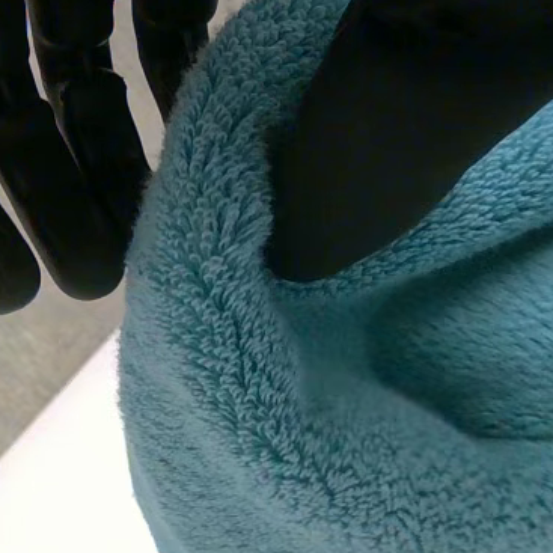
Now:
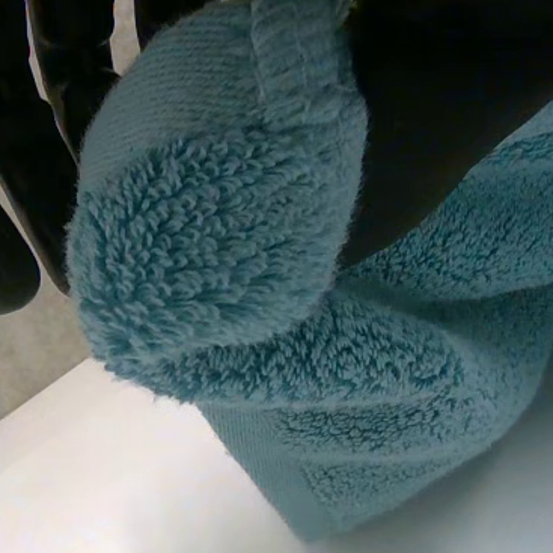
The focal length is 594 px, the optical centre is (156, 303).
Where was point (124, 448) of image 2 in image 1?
[76, 540]
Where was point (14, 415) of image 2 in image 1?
out of view
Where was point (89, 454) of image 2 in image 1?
[43, 550]
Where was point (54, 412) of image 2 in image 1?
out of view
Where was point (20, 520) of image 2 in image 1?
out of view
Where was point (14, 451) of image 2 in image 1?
out of view
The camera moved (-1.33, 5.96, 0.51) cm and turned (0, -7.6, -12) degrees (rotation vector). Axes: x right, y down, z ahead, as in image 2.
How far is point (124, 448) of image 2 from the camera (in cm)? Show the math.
Same point in image 1: (76, 540)
Lens distortion: small
Without the rotation = (76, 540) rotated by (0, 7.6, 12) degrees = (108, 523)
Parallax in y = 523 − 448 = 75 px
Pixels from centre = 523 − 303 = 220 px
Depth = (focal length × move down − pixels from centre × move ahead) / parallax = (594 × 5.96 − 220 × 0.51) / 75 = (3540.24 − 112.2) / 75 = 3428.04 / 75 = 45.7 cm
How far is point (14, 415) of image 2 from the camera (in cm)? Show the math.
Same point in image 1: out of view, so can't triangulate
Depth by eye ≈ 65.8 cm
